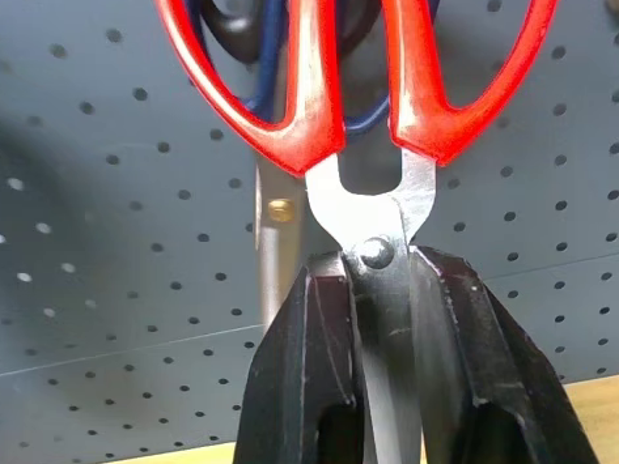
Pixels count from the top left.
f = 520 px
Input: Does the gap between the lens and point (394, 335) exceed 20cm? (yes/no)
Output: No
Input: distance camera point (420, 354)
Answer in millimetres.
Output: 91
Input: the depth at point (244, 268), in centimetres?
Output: 26.0
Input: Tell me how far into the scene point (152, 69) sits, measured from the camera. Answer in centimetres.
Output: 20.7
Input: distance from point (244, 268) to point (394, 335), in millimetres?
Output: 169
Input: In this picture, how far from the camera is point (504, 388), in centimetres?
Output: 6.5
